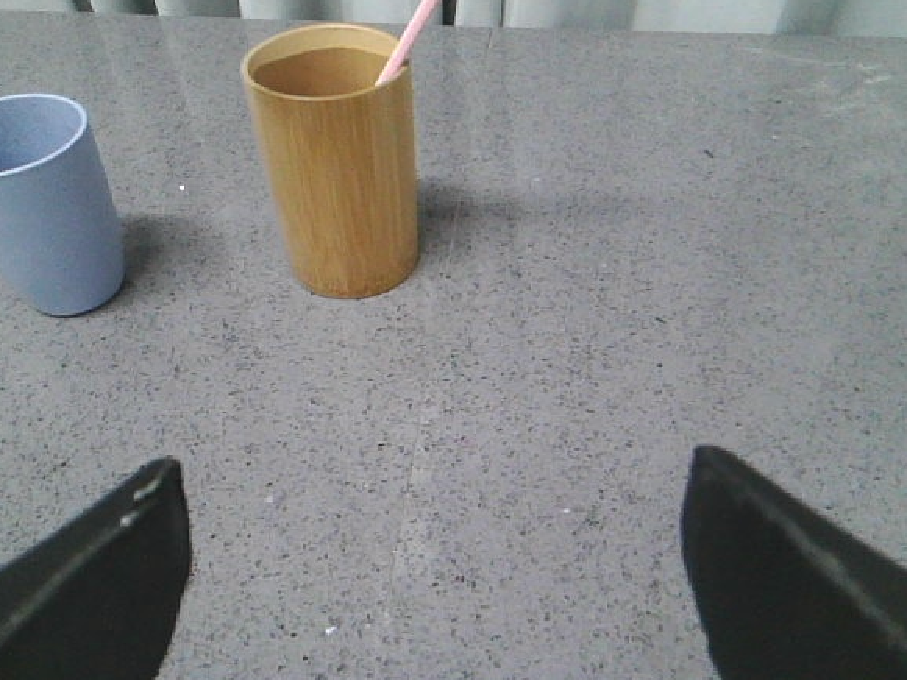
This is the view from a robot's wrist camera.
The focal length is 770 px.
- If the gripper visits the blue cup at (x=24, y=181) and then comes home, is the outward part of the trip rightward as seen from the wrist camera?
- no
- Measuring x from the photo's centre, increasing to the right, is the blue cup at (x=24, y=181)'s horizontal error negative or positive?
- negative
